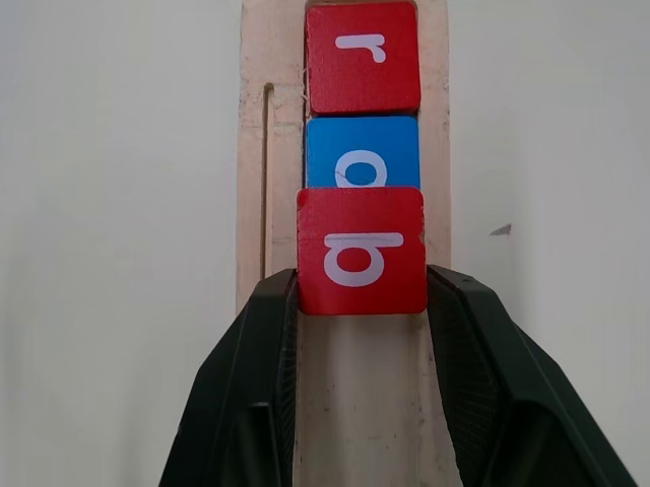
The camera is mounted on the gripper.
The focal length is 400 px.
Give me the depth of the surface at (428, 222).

12.0 centimetres

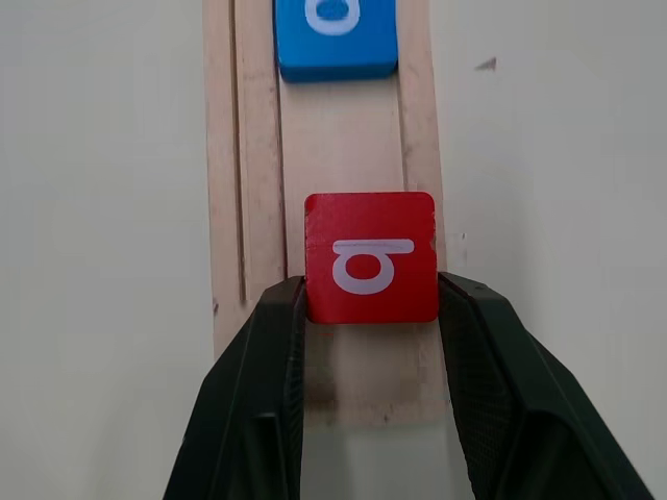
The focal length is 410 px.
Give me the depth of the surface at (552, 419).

5.8 centimetres

